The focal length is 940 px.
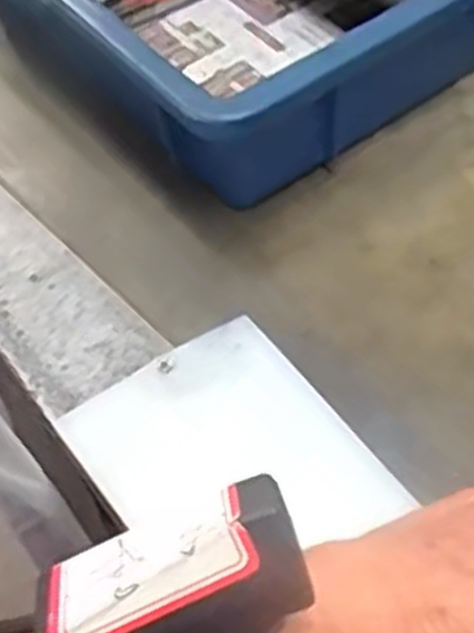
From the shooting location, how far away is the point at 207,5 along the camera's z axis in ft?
1.820

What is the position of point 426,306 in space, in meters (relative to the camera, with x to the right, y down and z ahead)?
(0.087, -0.005, 0.423)

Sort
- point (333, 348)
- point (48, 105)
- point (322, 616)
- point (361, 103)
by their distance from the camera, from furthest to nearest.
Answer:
point (48, 105) > point (361, 103) > point (333, 348) > point (322, 616)

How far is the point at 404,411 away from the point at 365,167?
0.478 feet

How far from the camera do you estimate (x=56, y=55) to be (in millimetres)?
529

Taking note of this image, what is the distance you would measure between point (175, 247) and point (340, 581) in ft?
0.694

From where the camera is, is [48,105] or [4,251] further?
[48,105]

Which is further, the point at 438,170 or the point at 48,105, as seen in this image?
the point at 48,105

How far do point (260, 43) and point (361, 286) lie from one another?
0.180 metres

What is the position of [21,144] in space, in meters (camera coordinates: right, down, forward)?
(-0.109, -0.087, 0.501)

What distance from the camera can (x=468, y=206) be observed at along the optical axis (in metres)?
0.457

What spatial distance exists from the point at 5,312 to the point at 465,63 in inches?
10.61

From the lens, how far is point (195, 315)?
0.428 meters

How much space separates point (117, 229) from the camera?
462 millimetres

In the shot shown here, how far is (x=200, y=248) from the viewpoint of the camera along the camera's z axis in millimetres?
452

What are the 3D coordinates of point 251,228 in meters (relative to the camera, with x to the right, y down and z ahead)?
(0.007, -0.043, 0.459)

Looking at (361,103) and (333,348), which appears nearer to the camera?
(333,348)

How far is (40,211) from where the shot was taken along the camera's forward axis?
18.67 inches

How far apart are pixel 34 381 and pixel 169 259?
0.084 meters

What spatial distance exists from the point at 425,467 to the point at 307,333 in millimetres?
84

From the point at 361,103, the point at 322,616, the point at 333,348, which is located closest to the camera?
the point at 322,616

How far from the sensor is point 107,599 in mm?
239

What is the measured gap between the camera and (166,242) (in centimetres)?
45.5
